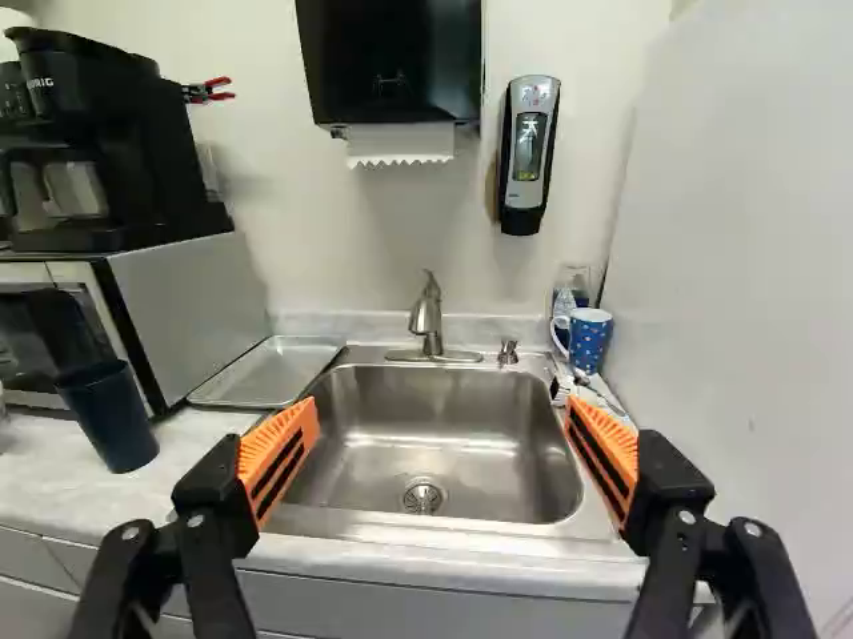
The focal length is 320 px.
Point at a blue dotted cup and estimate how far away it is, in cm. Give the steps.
Location: (588, 342)
Opposite edges: (589, 374), (592, 309)
Apparent size = √((592 − 589)² + (374 − 309)²) = 65 px
True size ≈ 15.3 cm
Distance from the camera = focal length × true size / apparent size = 320 × 15.3 / 65 = 75.3 cm
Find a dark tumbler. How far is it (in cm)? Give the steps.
Location: (109, 421)
Opposite edges: (86, 364), (138, 468)
Apparent size = √((138 − 86)² + (468 − 364)²) = 116 px
True size ≈ 18.5 cm
Distance from the camera = focal length × true size / apparent size = 320 × 18.5 / 116 = 51.0 cm
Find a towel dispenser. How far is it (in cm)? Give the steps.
Location: (388, 60)
Opposite edges: (304, 63), (480, 63)
Apparent size = 480 − 304 = 176 px
True size ≈ 28.8 cm
Distance from the camera = focal length × true size / apparent size = 320 × 28.8 / 176 = 52.4 cm
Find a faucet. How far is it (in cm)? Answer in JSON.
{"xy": [429, 317], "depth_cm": 59.6}
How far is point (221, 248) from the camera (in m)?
0.726
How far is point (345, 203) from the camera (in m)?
0.814
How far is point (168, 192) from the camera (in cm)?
60.8
